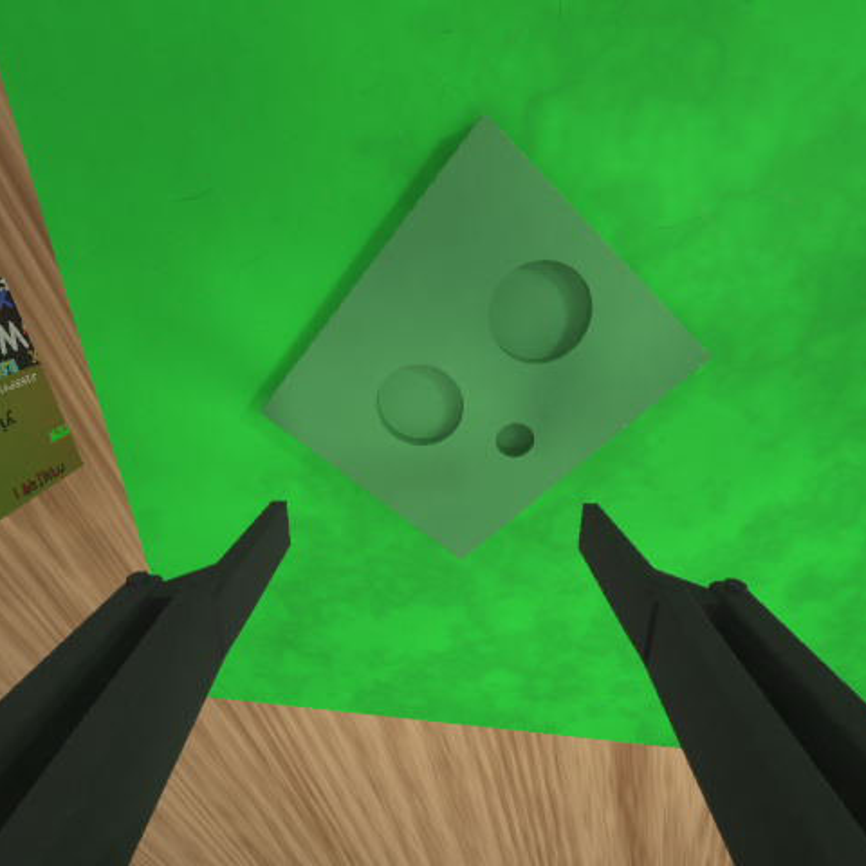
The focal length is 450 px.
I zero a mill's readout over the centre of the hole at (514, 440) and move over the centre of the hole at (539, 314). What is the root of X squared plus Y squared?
Roughly 5.4 cm
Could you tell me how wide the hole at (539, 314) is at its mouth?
Roughly 3.9 cm
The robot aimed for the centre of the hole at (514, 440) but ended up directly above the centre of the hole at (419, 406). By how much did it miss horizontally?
Roughly 4.4 cm
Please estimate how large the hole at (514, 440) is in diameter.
Roughly 1.7 cm
